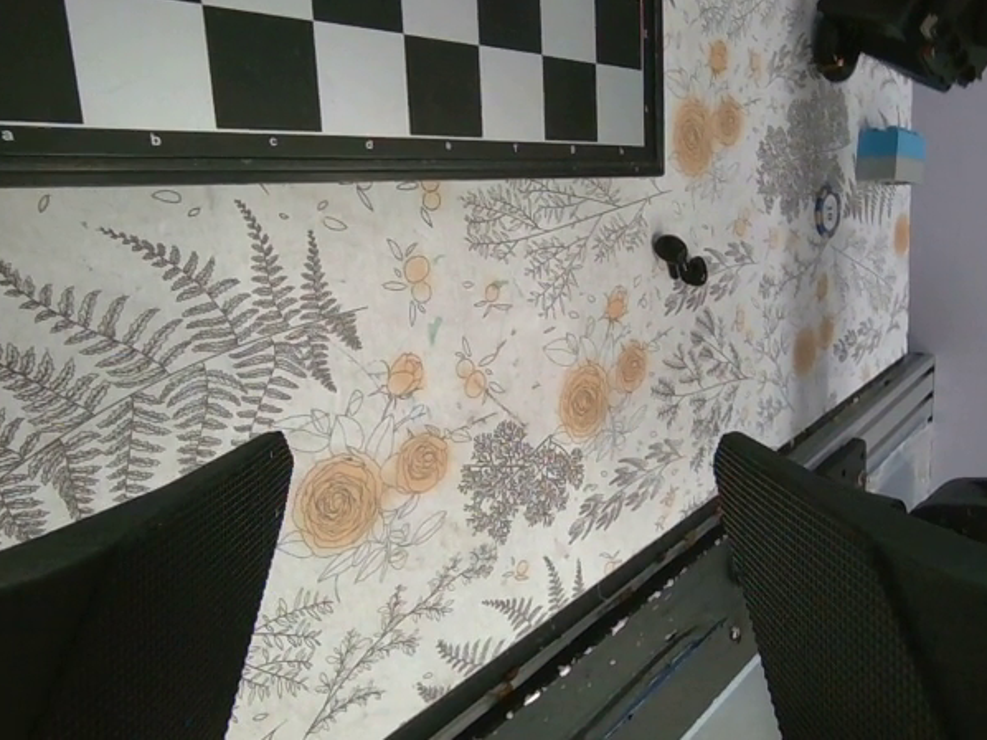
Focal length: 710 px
Q: Are my finger tips less than 300 millimetres off from the board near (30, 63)? Reply YES or NO.
A: YES
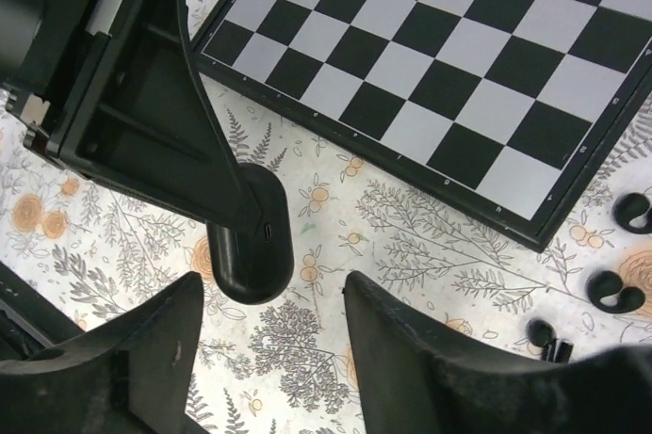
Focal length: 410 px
Q: Are my finger tips less than 100 millimetres off from the board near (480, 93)? Reply YES or NO.
A: NO
